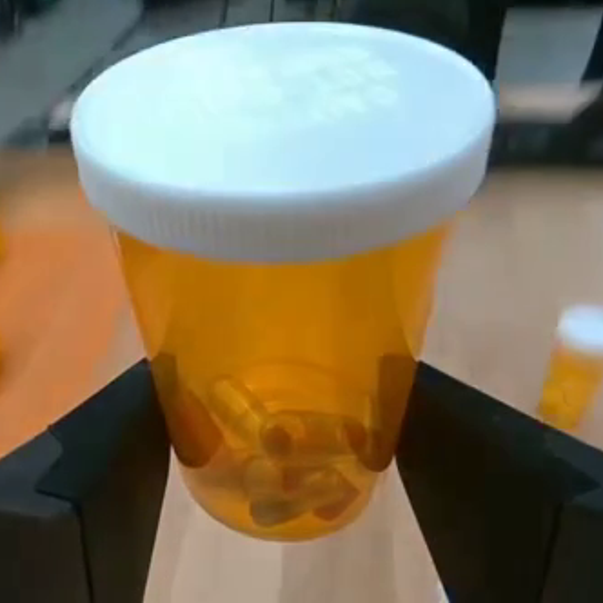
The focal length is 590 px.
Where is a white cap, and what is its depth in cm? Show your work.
Position in the image: (282, 140)
Opposite edges: (73, 142), (489, 142)
Span in the image = 489 - 73 = 416 px
Real span ≈ 4.0 cm
Distance = focal length · real span / span in the image = 590 · 4.0 / 416 = 5.7 cm
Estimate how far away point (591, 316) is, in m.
0.269
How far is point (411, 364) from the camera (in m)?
0.075
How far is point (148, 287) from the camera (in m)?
0.063
